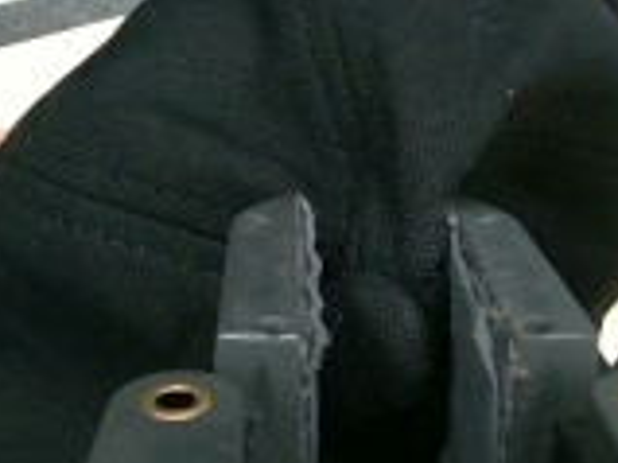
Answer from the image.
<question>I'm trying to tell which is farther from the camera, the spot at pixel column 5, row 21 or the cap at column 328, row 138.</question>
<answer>The spot at pixel column 5, row 21.</answer>
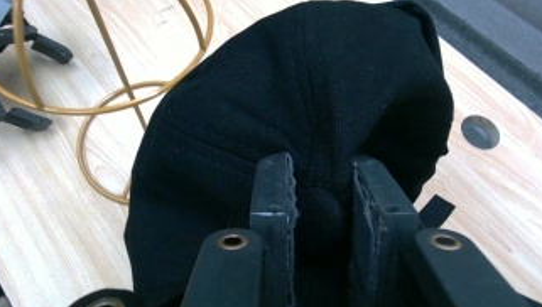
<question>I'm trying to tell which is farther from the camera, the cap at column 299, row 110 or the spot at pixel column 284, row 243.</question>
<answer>The cap at column 299, row 110.</answer>
